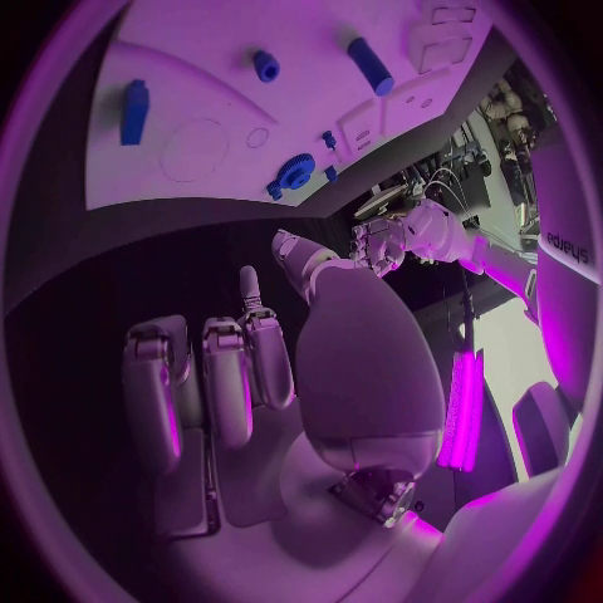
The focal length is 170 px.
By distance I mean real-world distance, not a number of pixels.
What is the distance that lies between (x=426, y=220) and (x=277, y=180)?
28.2 centimetres

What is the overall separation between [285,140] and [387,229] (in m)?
0.24

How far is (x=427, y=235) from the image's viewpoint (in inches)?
10.62

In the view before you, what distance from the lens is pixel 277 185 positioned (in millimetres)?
236

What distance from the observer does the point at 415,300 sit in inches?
97.94

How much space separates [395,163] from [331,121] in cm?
43.0

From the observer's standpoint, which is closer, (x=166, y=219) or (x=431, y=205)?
(x=166, y=219)

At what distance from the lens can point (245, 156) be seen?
0.16m

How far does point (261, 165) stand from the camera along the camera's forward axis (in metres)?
0.19

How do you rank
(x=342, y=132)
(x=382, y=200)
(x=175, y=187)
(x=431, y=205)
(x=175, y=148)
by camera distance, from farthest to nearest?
(x=382, y=200)
(x=431, y=205)
(x=342, y=132)
(x=175, y=187)
(x=175, y=148)

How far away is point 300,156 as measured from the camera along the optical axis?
204 millimetres

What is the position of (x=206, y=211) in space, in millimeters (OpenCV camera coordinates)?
(-133, -106, 217)

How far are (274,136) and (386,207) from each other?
205.0 cm

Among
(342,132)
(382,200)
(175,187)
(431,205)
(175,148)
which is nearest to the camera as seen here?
(175,148)

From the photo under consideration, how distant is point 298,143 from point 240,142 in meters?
0.08

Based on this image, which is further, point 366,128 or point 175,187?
point 366,128

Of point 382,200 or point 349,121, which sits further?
point 382,200

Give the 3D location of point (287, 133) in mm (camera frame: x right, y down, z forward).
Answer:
(-11, -149, 154)

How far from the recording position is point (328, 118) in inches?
6.10

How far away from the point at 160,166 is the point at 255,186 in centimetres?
14.4

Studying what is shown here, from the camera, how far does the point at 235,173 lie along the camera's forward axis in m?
0.17

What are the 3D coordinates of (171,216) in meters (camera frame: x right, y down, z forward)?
(-0.160, -0.087, 0.173)

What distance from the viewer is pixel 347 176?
15.22 inches
